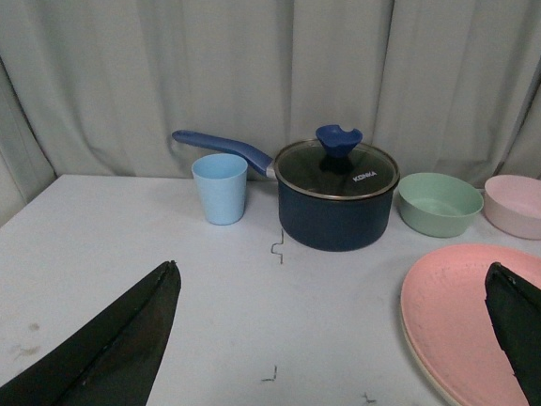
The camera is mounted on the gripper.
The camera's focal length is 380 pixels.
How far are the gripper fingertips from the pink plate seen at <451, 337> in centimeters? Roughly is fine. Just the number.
34
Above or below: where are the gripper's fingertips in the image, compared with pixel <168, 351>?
above
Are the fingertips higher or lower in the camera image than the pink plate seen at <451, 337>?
higher
